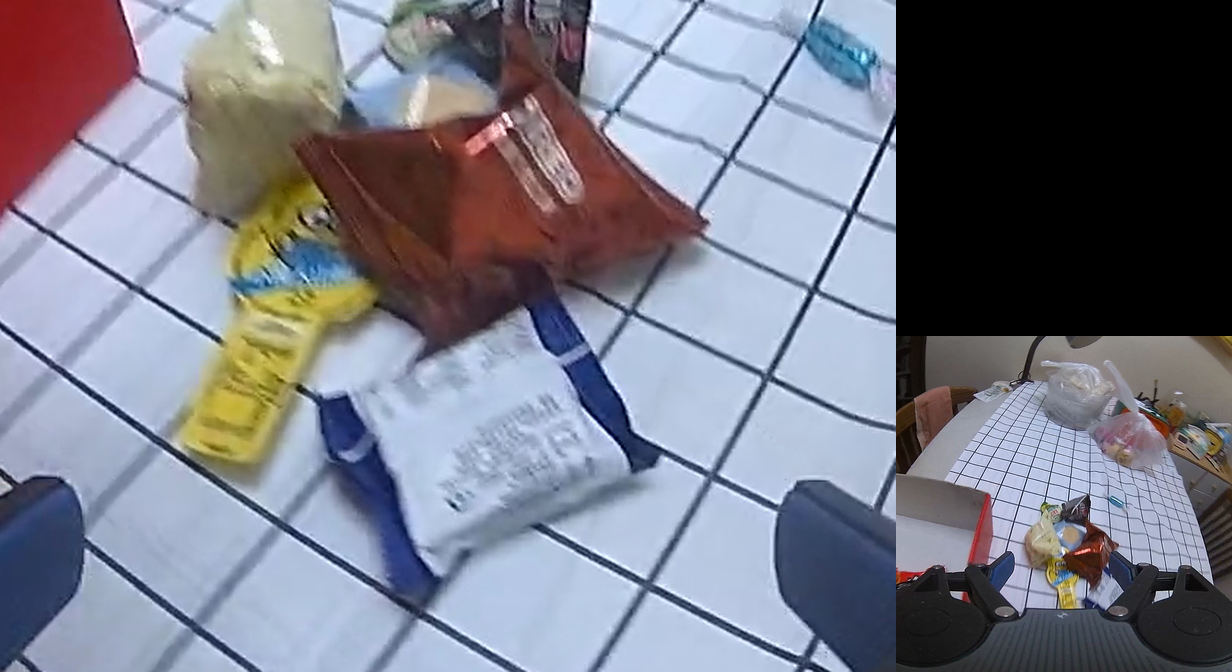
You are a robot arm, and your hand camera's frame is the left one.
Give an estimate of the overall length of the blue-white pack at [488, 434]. Probably 7.8 centimetres.
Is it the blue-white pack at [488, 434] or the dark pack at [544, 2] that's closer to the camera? The blue-white pack is in front.
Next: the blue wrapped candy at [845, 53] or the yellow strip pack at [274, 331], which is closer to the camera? The yellow strip pack is in front.
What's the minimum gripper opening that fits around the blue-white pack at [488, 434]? Something like 5.5 centimetres.
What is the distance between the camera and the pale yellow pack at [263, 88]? That's 33.3 centimetres.
